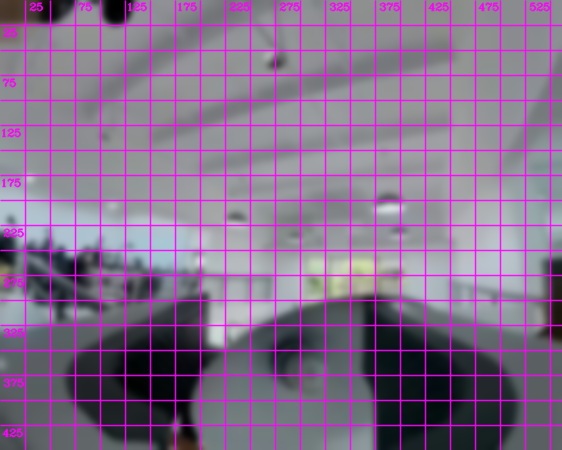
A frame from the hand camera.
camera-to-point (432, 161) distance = 4.75 meters
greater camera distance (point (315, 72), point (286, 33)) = point (315, 72)
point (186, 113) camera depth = 4.10 meters
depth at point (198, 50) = 2.69 meters
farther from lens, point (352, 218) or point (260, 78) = point (352, 218)
